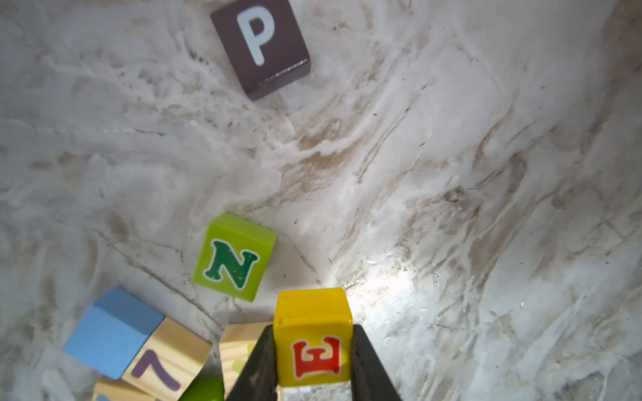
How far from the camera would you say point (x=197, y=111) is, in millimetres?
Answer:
Point (x=197, y=111) sits about 105 millimetres away.
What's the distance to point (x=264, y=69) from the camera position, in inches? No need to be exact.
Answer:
Its depth is about 4 inches.
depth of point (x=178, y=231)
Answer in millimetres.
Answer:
Around 113 millimetres.
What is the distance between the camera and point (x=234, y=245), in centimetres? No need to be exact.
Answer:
Around 10 centimetres.
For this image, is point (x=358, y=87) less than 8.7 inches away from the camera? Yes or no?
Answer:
yes
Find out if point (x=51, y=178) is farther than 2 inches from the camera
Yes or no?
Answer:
yes
